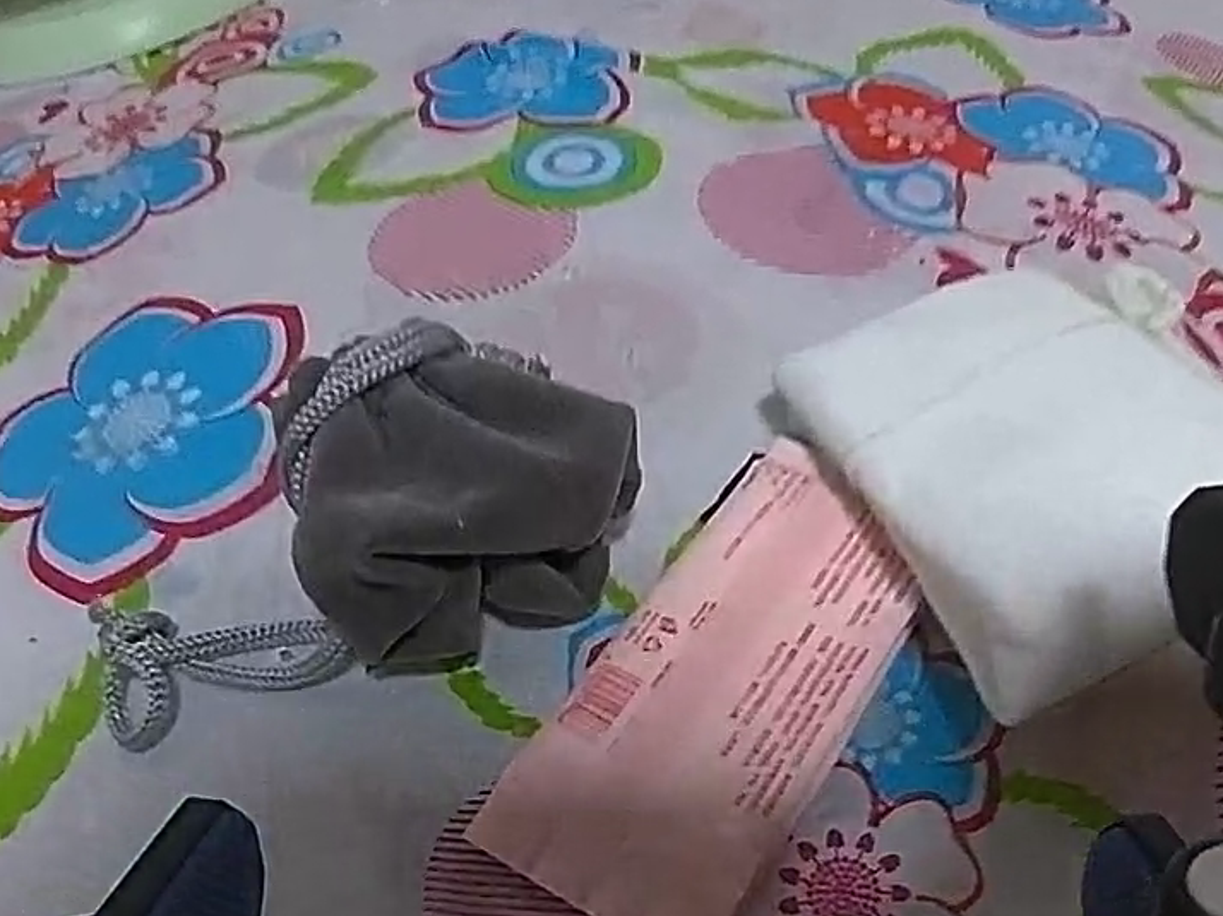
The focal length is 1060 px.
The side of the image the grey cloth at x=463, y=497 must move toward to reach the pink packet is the right.
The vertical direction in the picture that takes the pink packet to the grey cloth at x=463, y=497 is up.
